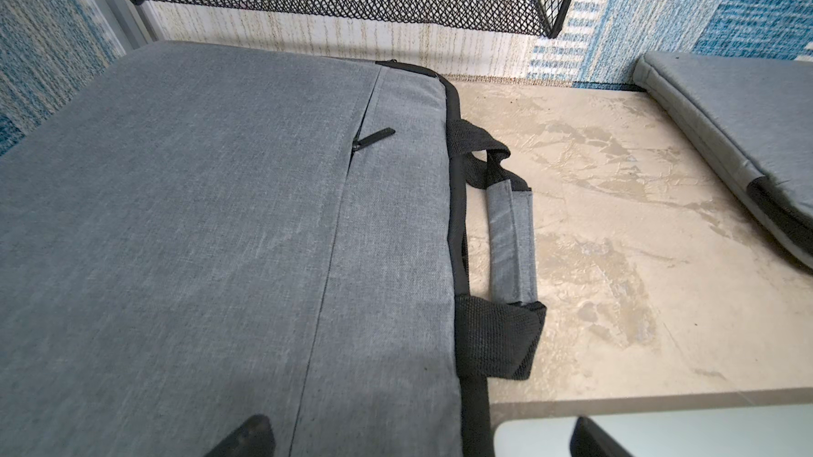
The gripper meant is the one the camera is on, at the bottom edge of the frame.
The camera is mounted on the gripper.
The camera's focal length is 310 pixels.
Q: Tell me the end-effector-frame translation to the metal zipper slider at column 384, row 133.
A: left 3.1 centimeters, then up 6.5 centimeters, then forward 17.3 centimeters
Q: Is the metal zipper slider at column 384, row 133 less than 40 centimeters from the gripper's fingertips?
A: yes
